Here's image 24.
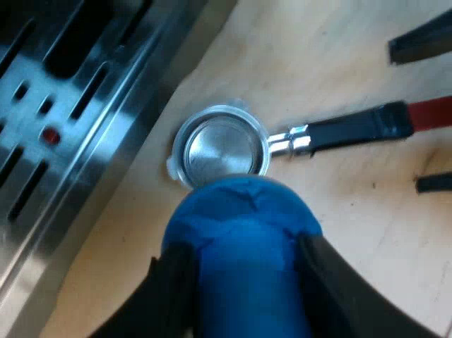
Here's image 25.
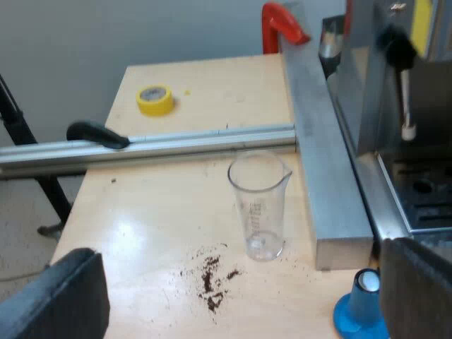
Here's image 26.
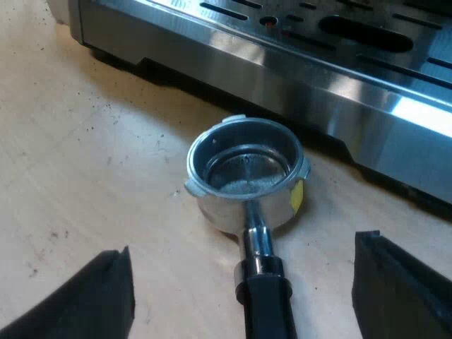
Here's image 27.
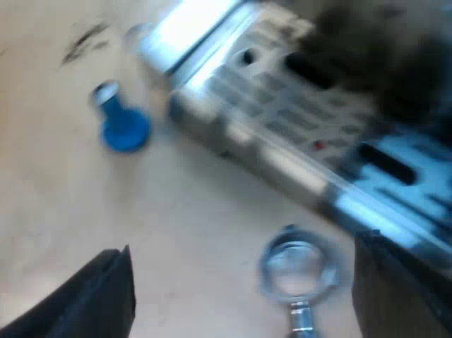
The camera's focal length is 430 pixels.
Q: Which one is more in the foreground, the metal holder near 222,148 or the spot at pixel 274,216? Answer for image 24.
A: Comparing how far the metal holder near 222,148 and the spot at pixel 274,216 are from the camera, the nearer is the spot at pixel 274,216.
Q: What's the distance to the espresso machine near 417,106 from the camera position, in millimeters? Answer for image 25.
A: Seen from the camera, the espresso machine near 417,106 lies at a depth of 425 millimetres.
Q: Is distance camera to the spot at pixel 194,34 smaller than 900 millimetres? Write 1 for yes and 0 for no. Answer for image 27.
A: 1
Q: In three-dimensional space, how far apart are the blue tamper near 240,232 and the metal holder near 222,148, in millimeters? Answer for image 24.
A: The distance separating the blue tamper near 240,232 and the metal holder near 222,148 is roughly 175 millimetres.
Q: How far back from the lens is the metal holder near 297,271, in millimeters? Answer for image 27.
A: The metal holder near 297,271 lies at roughly 383 millimetres from the camera.
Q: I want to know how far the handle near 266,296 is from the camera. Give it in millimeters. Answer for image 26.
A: Seen from the camera, the handle near 266,296 lies at a depth of 186 millimetres.
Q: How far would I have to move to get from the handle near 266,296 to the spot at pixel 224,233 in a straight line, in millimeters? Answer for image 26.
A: The distance separating the handle near 266,296 and the spot at pixel 224,233 is roughly 56 millimetres.
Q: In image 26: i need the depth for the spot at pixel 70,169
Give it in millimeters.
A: The spot at pixel 70,169 has a depth from the camera of 271 millimetres.
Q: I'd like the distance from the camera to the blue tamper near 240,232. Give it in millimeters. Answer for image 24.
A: The camera sees the blue tamper near 240,232 at a depth of 112 millimetres.
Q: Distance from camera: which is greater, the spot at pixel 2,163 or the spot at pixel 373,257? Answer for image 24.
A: From the camera's viewpoint, the farther of the spot at pixel 2,163 and the spot at pixel 373,257 is the spot at pixel 373,257.
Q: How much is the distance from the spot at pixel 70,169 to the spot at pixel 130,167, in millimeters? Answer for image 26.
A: Measured in 3D, the distance from the spot at pixel 70,169 to the spot at pixel 130,167 is 37 millimetres.
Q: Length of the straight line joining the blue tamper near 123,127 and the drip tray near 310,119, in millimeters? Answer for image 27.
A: distance from the blue tamper near 123,127 to the drip tray near 310,119 is roughly 191 millimetres
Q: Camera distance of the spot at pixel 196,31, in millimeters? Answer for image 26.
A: In camera coordinates, the spot at pixel 196,31 has a depth of 265 millimetres.
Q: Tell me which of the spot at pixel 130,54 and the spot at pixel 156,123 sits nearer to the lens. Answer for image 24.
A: Of the spot at pixel 130,54 and the spot at pixel 156,123, the one in front from the camera's view is the spot at pixel 130,54.
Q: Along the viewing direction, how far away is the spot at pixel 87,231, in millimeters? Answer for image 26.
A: The depth of the spot at pixel 87,231 is 241 millimetres.
